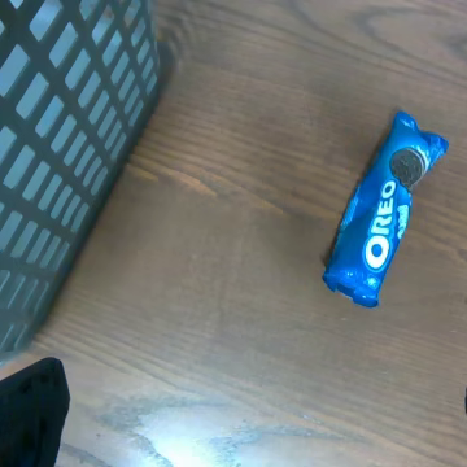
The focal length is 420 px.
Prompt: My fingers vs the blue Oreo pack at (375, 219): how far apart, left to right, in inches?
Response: right by 4.0

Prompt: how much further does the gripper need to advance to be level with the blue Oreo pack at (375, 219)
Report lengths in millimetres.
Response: 282

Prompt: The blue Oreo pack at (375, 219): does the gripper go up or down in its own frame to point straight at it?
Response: down

